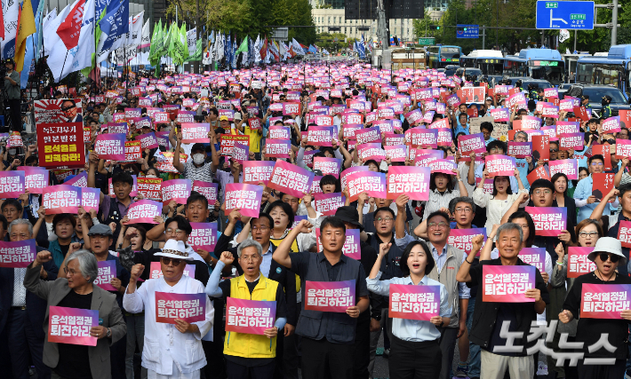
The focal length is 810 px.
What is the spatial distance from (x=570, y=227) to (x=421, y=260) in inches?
112

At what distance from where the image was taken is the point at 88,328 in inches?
216

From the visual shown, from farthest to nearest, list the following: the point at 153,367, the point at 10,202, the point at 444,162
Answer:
the point at 444,162
the point at 10,202
the point at 153,367

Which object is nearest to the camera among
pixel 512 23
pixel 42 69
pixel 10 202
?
pixel 10 202

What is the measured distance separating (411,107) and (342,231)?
15.6 metres

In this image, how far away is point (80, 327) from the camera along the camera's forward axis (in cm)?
551

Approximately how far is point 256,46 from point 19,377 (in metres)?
51.8

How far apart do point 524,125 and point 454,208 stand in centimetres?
760

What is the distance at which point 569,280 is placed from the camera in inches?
272

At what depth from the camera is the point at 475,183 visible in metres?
10.6

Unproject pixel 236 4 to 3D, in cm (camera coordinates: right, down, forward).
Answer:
(-629, -1479, 6500)

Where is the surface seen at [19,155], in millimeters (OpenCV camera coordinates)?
(-4645, -529, 12734)

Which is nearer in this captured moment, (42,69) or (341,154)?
(341,154)

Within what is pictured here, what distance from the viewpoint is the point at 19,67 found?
15352 millimetres

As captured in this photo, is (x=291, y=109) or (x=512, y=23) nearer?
(x=291, y=109)

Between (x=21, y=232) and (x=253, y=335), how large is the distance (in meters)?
2.33

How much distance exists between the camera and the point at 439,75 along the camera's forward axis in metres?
36.4

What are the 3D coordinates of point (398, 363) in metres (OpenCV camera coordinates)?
(0.58, 1.21, 5.63)

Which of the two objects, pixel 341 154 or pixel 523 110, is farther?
pixel 523 110

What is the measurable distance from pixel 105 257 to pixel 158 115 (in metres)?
9.16

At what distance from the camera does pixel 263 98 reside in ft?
91.5

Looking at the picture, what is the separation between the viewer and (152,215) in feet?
25.2

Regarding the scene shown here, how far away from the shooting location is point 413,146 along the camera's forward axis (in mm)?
13078
